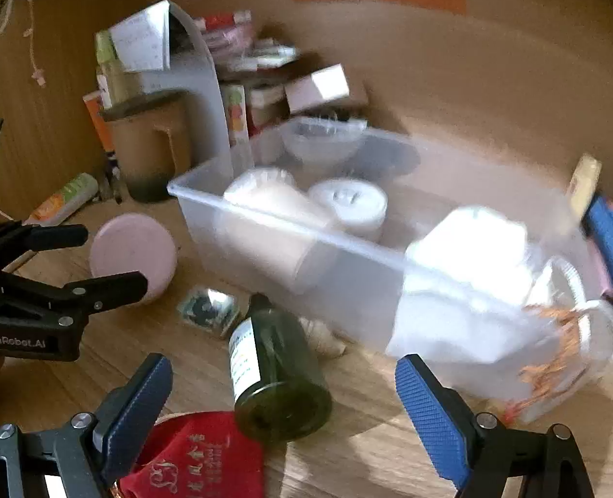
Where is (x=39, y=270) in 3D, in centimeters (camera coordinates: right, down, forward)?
(-27.4, 1.4, 21.9)

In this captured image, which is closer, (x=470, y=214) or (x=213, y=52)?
(x=470, y=214)

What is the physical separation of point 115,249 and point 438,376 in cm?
21.0

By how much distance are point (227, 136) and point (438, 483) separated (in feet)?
1.123

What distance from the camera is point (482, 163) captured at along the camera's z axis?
0.204 m

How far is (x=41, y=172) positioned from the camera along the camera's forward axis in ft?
0.895

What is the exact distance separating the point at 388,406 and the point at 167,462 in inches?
4.41

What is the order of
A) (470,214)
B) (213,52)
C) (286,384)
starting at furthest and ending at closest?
1. (213,52)
2. (470,214)
3. (286,384)

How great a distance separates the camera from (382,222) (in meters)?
0.227

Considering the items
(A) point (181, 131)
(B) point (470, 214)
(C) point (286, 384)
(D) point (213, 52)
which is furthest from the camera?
(D) point (213, 52)

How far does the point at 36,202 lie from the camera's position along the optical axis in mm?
277

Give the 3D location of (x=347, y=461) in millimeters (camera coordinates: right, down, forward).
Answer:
(21, 99, 115)

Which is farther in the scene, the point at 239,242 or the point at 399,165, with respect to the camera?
the point at 399,165

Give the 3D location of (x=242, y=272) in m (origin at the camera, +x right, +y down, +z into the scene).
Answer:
(-0.041, 0.015, 0.189)

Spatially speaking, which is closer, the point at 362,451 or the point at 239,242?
the point at 362,451

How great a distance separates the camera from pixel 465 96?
0.276 meters

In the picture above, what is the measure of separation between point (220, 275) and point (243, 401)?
124 millimetres

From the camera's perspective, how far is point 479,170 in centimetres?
20.8

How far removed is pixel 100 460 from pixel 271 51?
352 mm

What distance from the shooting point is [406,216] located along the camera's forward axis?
27.0 cm

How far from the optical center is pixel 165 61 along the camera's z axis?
207mm

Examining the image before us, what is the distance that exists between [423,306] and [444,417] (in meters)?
0.061

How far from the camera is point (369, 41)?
28.4 centimetres
